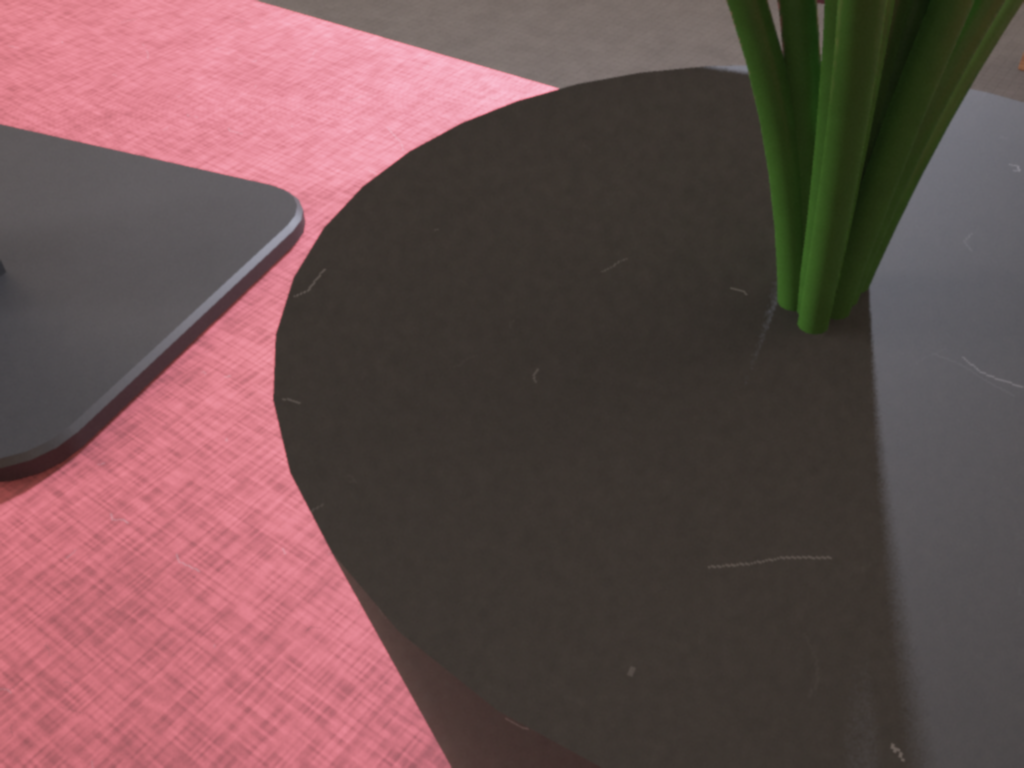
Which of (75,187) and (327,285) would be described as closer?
(327,285)

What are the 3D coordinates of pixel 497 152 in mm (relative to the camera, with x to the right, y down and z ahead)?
(-2, -39, 164)

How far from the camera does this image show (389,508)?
4.19 inches

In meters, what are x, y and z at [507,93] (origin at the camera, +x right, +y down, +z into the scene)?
(-0.002, -0.143, 0.477)

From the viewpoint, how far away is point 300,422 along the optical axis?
0.384 feet

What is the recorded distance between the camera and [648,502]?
10.6cm

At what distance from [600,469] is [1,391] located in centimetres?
26.4

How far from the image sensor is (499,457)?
0.367ft

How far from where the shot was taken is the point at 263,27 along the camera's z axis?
1.795 feet

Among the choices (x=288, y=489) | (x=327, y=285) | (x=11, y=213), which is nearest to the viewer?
(x=327, y=285)

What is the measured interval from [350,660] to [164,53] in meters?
0.40

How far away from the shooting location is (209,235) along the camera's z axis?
0.37 meters

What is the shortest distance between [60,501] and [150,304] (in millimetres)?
83

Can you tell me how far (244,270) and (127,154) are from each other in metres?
0.11

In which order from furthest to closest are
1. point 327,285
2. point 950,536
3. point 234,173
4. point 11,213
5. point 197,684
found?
point 234,173 > point 11,213 > point 197,684 > point 327,285 > point 950,536

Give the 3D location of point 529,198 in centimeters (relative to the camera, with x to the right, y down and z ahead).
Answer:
(0.3, -2.9, 15.3)

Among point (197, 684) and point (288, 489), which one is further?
point (288, 489)

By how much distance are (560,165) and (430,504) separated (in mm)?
75

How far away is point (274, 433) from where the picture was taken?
12.04 inches

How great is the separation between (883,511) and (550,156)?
8.5 centimetres

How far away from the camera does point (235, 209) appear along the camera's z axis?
38.6 centimetres

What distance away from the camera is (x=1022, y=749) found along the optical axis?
0.276 feet
